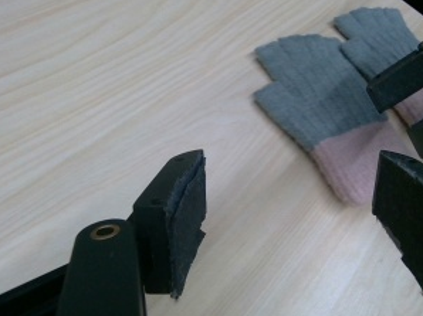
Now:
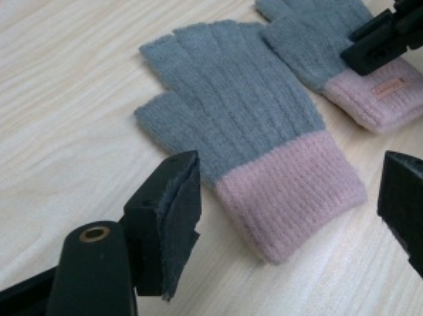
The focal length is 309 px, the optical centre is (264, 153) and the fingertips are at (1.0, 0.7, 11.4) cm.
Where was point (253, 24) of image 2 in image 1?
[333, 39]
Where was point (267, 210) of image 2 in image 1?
[352, 167]
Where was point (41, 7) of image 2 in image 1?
[181, 17]
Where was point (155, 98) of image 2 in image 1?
[267, 86]
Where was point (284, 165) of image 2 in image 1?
[361, 140]
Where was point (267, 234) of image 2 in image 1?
[352, 184]
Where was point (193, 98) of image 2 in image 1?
[293, 88]
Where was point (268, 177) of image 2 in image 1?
[350, 147]
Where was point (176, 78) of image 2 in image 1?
[281, 73]
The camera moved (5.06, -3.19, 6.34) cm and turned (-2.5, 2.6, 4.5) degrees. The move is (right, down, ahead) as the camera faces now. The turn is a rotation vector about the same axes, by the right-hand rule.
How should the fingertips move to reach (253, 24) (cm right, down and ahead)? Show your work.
Match in image 1: (333, 39)
Lens distortion: small
Corrected for the turn = (333, 39) rotated by (2.5, -2.6, -4.5) degrees = (310, 20)
Disparity in x = 310 - 253 = 57 px
Pixels from centre = 310 - 264 = 46 px
Depth = (focal length * move right - pixels from centre * move ahead) / disparity = (309 * 5.06 - 46 * 6.34) / 57 = (1563.54 - 291.64) / 57 = 1271.9 / 57 = 22.3 cm
Right of the camera = (x - centre x) * depth / focal length = (253 - 264) * 22.3 / 309 = -0.8 cm
Down from the camera = (y - centre y) * depth / focal length = (24 - 153) * 22.3 / 309 = -9.3 cm
Offset = (right, down, depth) - fingertips = (-0.8, -9.3, 22.3) - (1.0, 0.7, 11.4) = (-1.8, -10.0, 10.9) cm
Between the fingers? no
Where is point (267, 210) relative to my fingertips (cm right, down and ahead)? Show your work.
Match in image 1: (352, 167)
Lens distortion: small
Corrected for the turn = (352, 167) rotated by (2.5, -2.6, -4.5) degrees = (337, 147)
Disparity in x = 337 - 267 = 70 px
Pixels from centre = 337 - 264 = 73 px
Depth = (focal length * move right - pixels from centre * move ahead) / disparity = (309 * 5.06 - 73 * 6.34) / 70 = (1563.54 - 462.82) / 70 = 1100.72 / 70 = 15.7 cm
Right of the camera = (x - centre x) * depth / focal length = (267 - 264) * 15.7 / 309 = 0.2 cm
Down from the camera = (y - centre y) * depth / focal length = (210 - 153) * 15.7 / 309 = 2.9 cm
Offset = (right, down, depth) - fingertips = (0.2, 2.9, 15.7) - (1.0, 0.7, 11.4) = (-0.8, 2.2, 4.3) cm
Between the fingers? no
